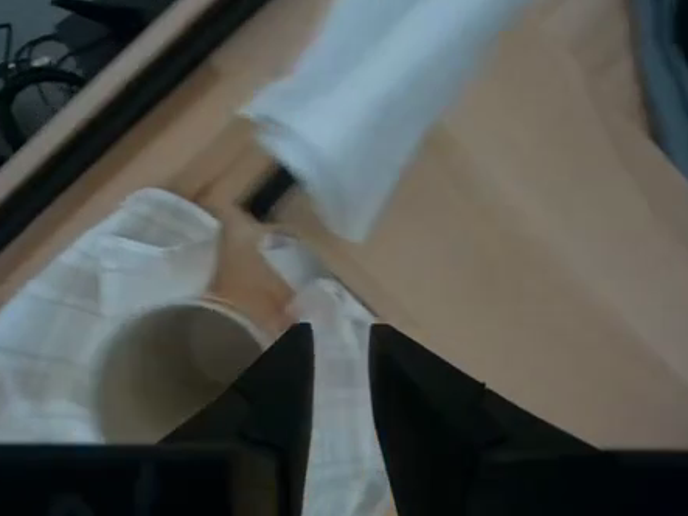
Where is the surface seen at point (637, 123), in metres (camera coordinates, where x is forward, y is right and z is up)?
(0.371, 0.205, 0.094)

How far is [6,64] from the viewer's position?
1.030m

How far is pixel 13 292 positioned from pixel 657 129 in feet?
1.539

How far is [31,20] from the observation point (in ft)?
3.636

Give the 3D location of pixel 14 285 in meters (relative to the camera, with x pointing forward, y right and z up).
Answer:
(0.335, -0.233, -0.019)

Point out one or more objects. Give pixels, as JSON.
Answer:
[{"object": "tan cup", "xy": [168, 372]}]

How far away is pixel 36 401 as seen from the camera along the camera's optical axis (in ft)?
1.048

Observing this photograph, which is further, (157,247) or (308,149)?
(157,247)

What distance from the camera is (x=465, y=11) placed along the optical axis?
17.0cm

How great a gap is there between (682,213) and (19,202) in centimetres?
43.4

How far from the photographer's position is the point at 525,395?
13.14 inches

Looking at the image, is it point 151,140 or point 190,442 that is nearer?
point 190,442

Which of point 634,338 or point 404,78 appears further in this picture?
point 634,338

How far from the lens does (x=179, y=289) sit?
1.085 feet

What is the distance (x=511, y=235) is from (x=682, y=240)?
10.9cm

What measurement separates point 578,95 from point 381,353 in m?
0.290

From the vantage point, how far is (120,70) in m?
0.325

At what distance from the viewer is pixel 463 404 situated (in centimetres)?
7.1
